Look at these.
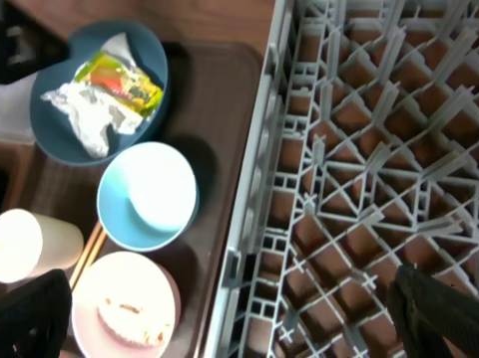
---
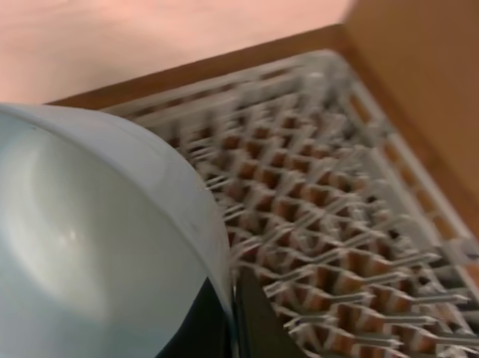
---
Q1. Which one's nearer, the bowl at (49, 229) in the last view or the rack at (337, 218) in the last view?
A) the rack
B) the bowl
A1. B

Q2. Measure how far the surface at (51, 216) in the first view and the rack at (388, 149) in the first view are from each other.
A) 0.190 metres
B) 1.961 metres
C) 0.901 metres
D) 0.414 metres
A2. D

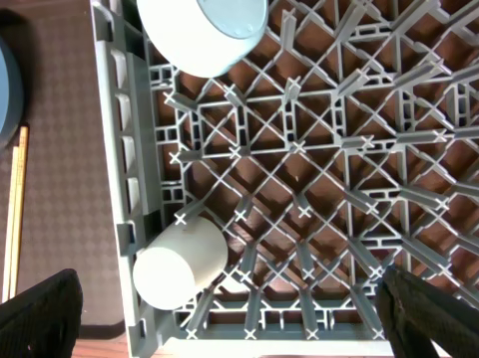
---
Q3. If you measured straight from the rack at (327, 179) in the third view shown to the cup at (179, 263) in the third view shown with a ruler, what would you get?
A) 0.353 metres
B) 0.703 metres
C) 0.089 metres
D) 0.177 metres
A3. D

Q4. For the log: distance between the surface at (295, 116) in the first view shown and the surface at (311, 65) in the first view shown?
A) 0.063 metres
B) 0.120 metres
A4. A

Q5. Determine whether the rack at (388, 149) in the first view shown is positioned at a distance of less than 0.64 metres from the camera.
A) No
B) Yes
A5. B

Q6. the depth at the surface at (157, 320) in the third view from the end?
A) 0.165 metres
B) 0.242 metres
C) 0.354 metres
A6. C

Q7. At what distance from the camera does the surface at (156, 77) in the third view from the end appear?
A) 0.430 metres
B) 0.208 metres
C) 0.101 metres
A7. A

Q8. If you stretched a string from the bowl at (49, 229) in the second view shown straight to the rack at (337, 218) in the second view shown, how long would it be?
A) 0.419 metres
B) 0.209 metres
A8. A

